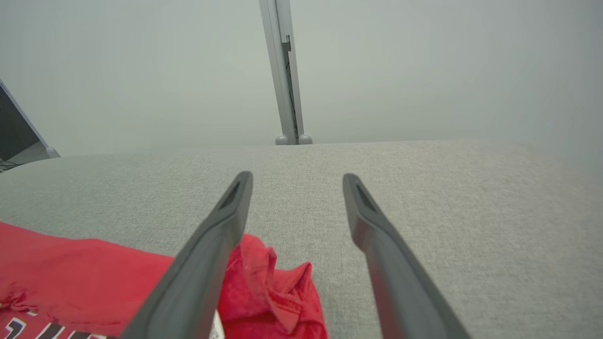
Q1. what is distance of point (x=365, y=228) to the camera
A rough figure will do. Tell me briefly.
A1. Depth: 8 cm.

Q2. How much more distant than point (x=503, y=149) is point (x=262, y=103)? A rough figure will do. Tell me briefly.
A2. Estimated 32 cm.

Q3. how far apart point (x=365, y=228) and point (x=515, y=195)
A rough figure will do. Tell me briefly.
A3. Around 25 cm, point to point.

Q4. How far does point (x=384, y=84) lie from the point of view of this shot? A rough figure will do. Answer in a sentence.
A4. The camera is 55 cm from point (x=384, y=84).

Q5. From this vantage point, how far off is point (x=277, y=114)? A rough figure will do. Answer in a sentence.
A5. I'd say 64 cm.

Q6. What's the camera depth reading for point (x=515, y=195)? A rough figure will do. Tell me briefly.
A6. Maybe 23 cm.

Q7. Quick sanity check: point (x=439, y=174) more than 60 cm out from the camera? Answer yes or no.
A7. no

